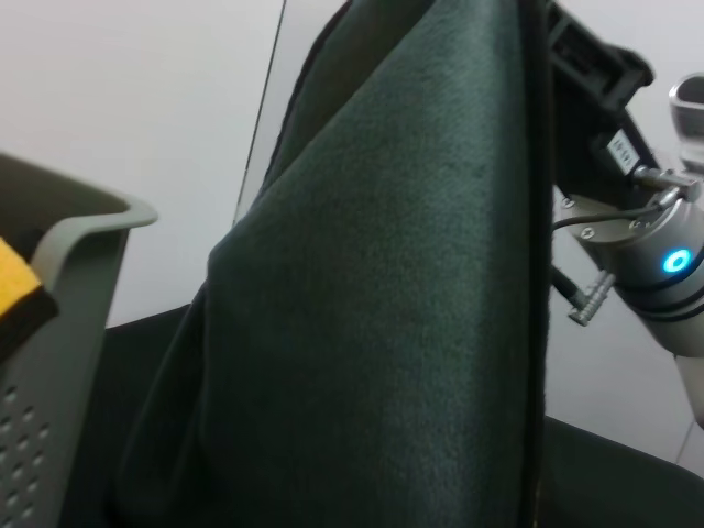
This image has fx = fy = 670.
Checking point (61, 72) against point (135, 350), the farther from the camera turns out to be point (135, 350).
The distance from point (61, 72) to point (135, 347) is 25.6 centimeters.
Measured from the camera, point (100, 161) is 56.5 centimeters away.
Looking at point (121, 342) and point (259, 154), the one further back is point (259, 154).
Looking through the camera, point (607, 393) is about 73.9 centimeters away.
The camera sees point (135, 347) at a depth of 63.0 centimeters.
